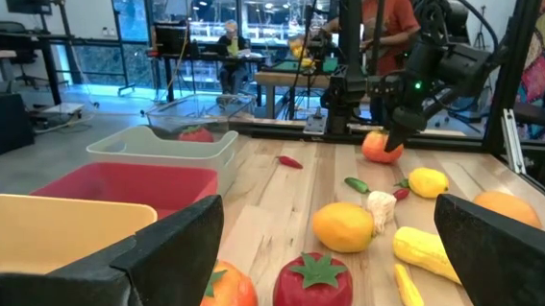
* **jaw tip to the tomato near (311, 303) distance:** 0.15 meters
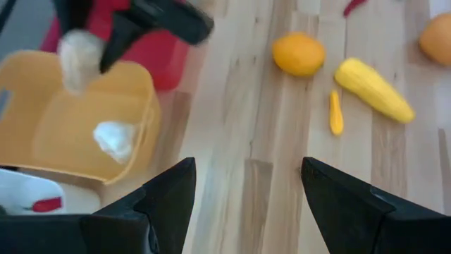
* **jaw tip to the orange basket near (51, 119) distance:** 0.36 meters
